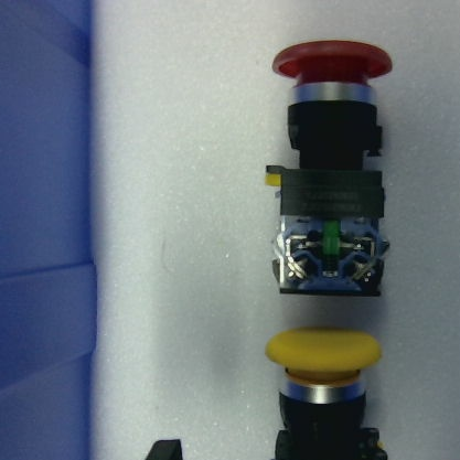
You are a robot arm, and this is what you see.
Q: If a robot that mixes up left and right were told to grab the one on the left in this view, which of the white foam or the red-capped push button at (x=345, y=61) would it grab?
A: the red-capped push button
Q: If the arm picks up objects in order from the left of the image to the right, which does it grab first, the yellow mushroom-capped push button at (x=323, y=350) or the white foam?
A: the white foam
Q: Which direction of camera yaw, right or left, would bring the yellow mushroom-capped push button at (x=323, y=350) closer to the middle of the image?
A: right
